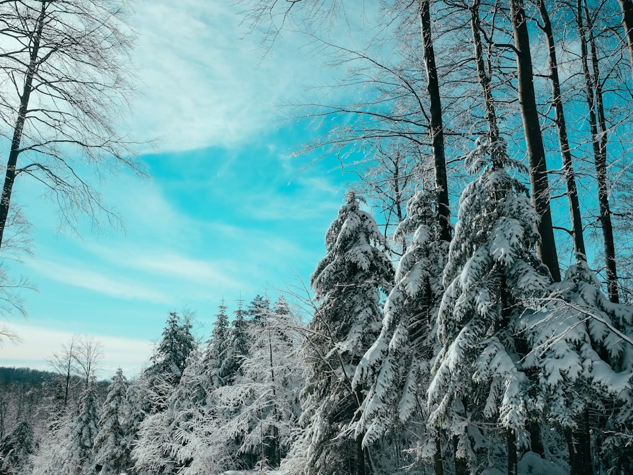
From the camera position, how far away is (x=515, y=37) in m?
9.20

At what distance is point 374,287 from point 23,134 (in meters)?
9.17

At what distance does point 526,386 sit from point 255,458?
23.3m

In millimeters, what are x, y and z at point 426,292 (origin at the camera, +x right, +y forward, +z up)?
(2540, 10031, -1266)

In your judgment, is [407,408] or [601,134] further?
[407,408]

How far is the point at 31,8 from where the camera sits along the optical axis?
7.40 metres

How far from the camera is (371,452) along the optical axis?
486 inches

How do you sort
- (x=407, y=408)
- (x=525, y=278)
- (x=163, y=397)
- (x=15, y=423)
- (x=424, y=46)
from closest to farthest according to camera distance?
(x=525, y=278), (x=407, y=408), (x=424, y=46), (x=163, y=397), (x=15, y=423)

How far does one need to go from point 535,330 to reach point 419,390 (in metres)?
3.57

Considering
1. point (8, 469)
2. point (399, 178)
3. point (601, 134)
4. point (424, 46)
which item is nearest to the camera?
point (601, 134)

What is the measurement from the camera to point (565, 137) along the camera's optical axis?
12186 millimetres

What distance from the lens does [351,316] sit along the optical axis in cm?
1257

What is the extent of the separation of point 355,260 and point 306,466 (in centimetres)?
583

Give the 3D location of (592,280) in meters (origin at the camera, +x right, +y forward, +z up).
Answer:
(4.52, 7.12, -0.70)

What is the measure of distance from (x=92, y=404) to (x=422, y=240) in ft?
118

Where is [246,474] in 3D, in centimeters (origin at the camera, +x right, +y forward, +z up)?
(-252, 1578, -851)

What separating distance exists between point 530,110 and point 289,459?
11779 mm

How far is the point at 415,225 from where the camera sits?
10518 mm

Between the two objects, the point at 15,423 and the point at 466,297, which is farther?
the point at 15,423

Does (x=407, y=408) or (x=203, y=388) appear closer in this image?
(x=407, y=408)

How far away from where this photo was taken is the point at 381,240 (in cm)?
1359

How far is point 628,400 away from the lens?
5933 mm

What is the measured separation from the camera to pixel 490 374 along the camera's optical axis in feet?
22.1
